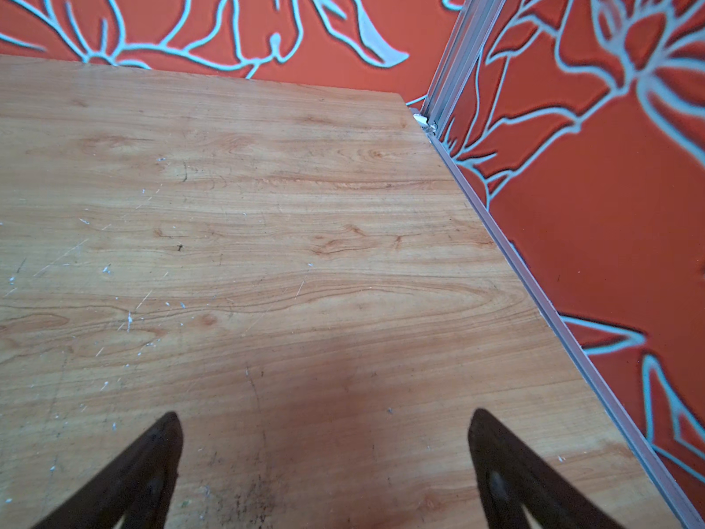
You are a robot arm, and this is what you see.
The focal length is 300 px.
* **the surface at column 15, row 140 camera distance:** 229 mm
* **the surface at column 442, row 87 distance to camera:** 458 mm
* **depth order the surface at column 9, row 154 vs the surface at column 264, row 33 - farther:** The surface at column 264, row 33
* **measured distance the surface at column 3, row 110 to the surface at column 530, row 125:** 544 mm
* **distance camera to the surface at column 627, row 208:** 279 mm
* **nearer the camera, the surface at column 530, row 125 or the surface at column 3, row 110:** The surface at column 3, row 110
